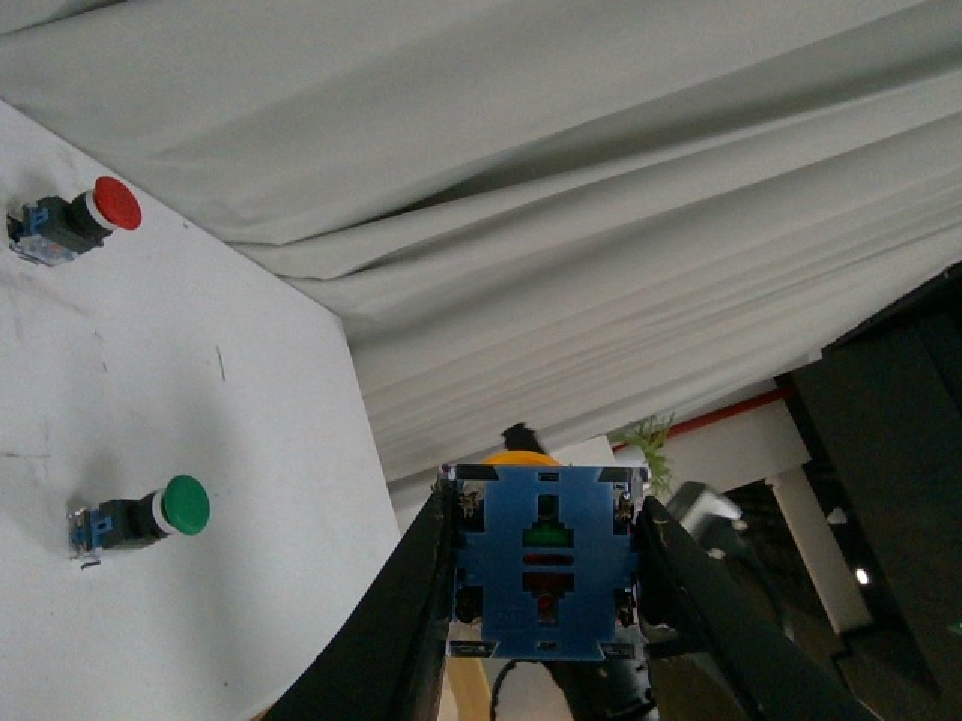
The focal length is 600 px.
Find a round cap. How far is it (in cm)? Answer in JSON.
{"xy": [185, 502], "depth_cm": 37.1}
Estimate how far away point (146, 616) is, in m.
0.403
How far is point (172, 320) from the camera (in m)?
0.550
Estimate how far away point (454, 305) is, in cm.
100.0
